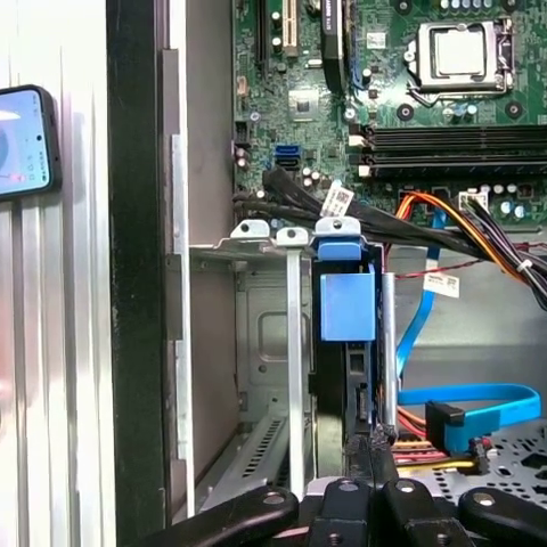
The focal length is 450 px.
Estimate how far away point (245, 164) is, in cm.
30.7
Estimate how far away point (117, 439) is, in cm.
16.1
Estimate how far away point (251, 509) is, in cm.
10.0
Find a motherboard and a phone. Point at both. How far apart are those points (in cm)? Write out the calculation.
Motherboard: pixel (452, 99), depth: about 31.0 cm
Phone: pixel (17, 150), depth: about 32.5 cm
Gap in the image plane: about 31.4 cm
Depth gap = 32.5 - 31.0 = 1.5 cm
Total distance = sqrt(gap in the image plane^2 + depth gap^2) = sqrt(31.4^2 + 1.5^2) = 31.4 cm
